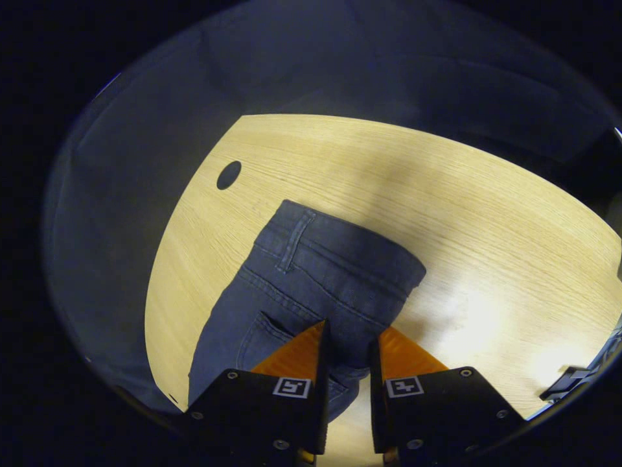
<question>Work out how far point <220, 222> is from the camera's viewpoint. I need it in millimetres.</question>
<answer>About 271 millimetres</answer>
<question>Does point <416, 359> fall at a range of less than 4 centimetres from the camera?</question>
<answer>No</answer>
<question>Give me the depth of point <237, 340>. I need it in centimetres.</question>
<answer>About 17.0 centimetres</answer>
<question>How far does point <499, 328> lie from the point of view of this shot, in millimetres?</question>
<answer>About 91 millimetres</answer>
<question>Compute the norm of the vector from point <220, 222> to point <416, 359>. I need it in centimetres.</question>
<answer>About 27.8 centimetres</answer>
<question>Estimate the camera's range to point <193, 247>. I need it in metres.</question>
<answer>About 0.289 metres</answer>
